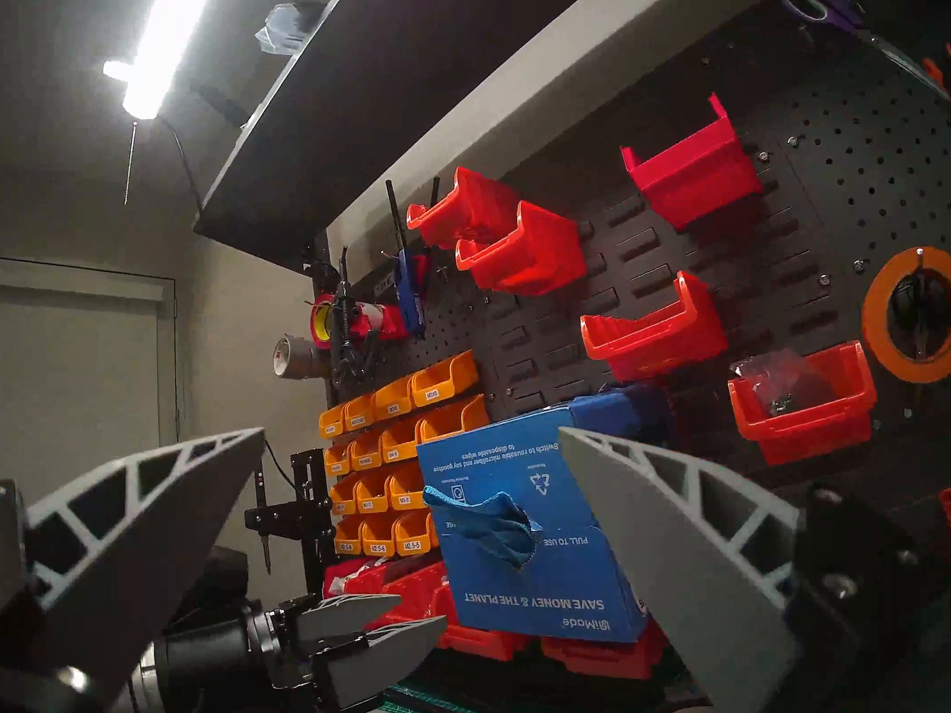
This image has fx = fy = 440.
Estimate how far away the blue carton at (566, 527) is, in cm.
34.3
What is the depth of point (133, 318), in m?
2.244
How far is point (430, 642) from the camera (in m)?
0.227
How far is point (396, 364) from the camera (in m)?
0.873
